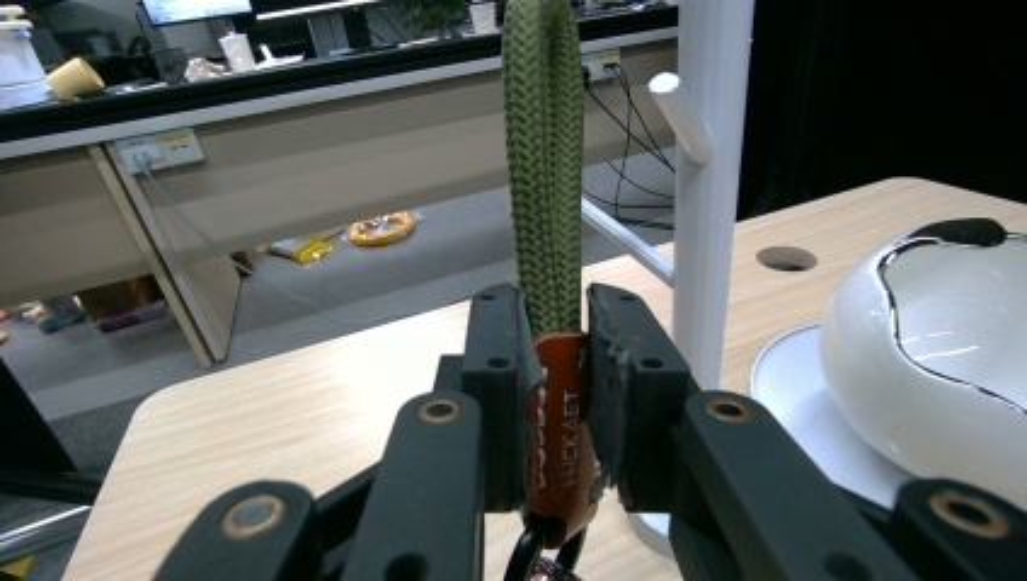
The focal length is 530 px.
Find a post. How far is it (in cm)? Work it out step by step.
Position in the image: (713, 182)
Opposite edges: (677, 191), (737, 195)
Size in pixels = sqrt((737 - 677)^2 + (195 - 191)^2) = 60 px
Actual size ≈ 1.9 cm
Depth = focal length * actual size / size in pixels = 530 * 1.9 / 60 = 16.8 cm
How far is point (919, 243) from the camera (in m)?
0.24
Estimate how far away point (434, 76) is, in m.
1.25
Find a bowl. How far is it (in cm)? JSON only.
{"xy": [933, 328], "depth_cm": 27.8}
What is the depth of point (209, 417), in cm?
37.2
